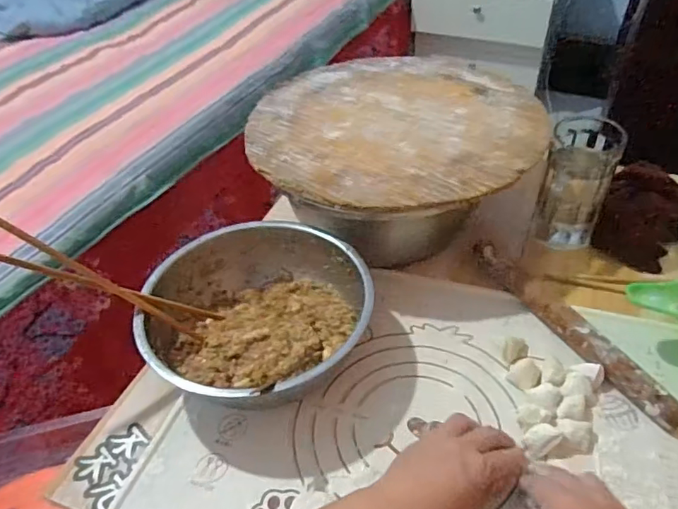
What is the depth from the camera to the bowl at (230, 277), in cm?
56.2
